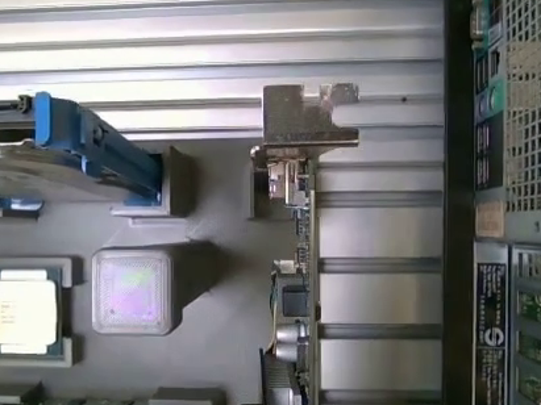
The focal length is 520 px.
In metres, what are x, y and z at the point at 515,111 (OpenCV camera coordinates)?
(0.109, -0.040, 0.236)

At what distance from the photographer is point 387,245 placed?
299mm

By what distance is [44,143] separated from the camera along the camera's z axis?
144 millimetres

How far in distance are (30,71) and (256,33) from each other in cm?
14.1

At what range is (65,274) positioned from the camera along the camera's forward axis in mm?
288

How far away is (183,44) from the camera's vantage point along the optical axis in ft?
1.023

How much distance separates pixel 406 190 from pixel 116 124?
0.175 m

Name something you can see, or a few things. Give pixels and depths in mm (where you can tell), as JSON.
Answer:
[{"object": "processor chip", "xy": [26, 312], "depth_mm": 282}, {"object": "holder", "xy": [221, 335], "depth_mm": 294}, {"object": "gpu", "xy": [298, 270]}]

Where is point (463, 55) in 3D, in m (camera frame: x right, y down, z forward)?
(0.104, -0.079, 0.286)

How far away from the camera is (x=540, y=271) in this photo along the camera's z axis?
24.5cm

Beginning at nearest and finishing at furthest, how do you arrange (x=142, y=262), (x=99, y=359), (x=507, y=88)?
(x=142, y=262), (x=507, y=88), (x=99, y=359)

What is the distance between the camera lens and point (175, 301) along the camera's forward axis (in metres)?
0.160

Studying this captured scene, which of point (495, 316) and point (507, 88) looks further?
point (495, 316)

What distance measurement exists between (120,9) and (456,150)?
8.39 inches

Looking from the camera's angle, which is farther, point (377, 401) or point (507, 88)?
point (377, 401)

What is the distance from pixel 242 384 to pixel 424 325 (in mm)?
109

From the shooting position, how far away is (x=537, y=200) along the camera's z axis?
21.2 centimetres

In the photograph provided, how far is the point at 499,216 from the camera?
24.6cm
